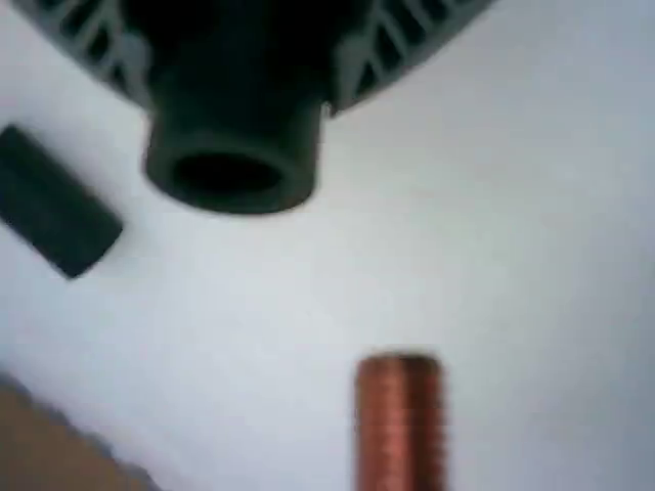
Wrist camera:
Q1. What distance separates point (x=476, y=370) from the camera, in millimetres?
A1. Around 207mm.

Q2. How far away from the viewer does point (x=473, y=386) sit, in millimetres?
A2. Around 207mm.

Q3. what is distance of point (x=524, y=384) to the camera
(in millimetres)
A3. Around 206mm.

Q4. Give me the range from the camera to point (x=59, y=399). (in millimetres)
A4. Around 176mm.

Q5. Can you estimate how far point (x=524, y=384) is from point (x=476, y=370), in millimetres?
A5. Around 22mm.

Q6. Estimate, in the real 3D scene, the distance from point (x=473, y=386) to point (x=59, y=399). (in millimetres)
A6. Around 169mm.

